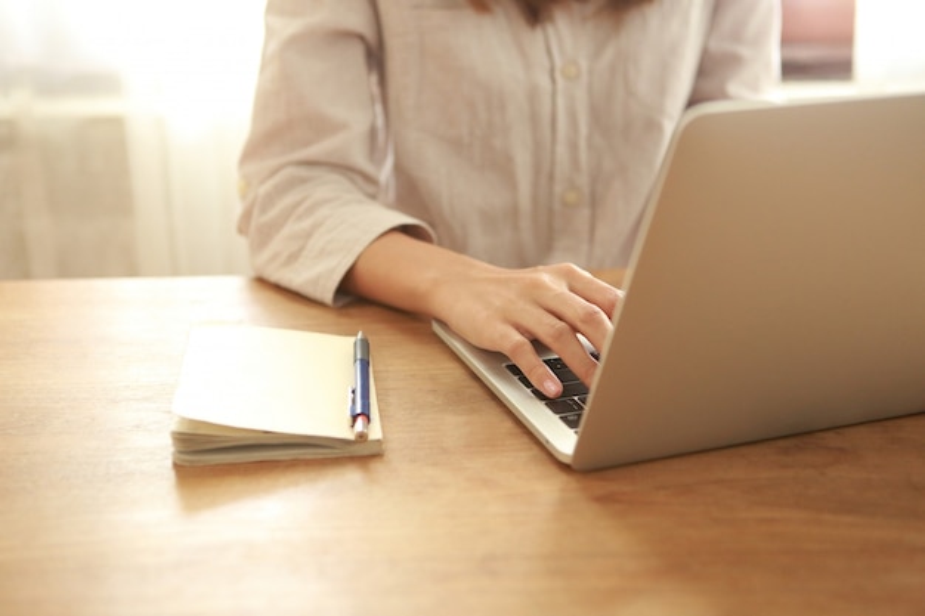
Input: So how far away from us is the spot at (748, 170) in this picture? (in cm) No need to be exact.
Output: Somewhere near 88 cm.
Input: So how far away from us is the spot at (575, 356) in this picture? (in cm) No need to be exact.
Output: Somewhere near 109 cm.
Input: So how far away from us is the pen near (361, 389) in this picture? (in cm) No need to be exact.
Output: Somewhere near 108 cm.
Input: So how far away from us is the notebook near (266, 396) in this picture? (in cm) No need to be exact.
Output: Somewhere near 107 cm.
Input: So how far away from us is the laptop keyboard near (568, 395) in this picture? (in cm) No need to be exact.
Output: Somewhere near 109 cm.
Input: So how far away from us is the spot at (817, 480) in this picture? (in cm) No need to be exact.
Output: Somewhere near 100 cm.
